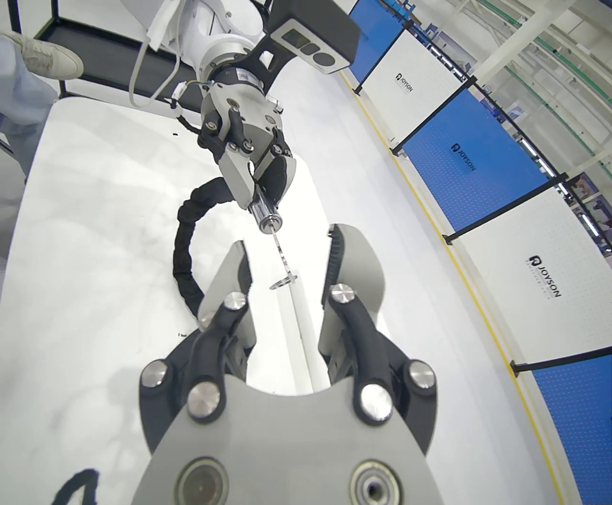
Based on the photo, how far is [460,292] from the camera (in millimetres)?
2330

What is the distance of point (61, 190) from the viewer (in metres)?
0.337

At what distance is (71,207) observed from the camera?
1.098ft

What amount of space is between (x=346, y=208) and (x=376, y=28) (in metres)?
4.144

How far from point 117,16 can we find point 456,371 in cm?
374.2

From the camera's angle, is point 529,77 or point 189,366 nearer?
point 189,366

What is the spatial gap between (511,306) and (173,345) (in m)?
3.671

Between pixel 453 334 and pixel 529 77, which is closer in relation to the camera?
pixel 453 334

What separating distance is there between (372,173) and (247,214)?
2502 millimetres

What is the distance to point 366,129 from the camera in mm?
3446

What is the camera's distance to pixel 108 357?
279 millimetres

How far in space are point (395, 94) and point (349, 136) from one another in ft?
5.822

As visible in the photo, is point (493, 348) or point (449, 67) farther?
point (449, 67)

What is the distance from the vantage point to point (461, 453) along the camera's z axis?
1.261 meters

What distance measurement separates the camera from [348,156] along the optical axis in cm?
253.4

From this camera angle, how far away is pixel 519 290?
255.4cm

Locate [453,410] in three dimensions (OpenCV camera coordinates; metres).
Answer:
(1.047, 1.110, 1.412)

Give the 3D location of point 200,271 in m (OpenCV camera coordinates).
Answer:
(-0.167, 0.049, 0.393)

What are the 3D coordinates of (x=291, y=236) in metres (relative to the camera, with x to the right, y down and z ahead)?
(-0.014, -0.016, 0.547)

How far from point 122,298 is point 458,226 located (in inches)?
148.81

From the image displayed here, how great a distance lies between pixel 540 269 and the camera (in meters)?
2.412

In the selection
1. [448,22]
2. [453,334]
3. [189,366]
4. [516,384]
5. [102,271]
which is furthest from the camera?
[448,22]

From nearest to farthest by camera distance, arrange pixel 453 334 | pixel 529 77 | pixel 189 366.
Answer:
pixel 189 366 < pixel 453 334 < pixel 529 77
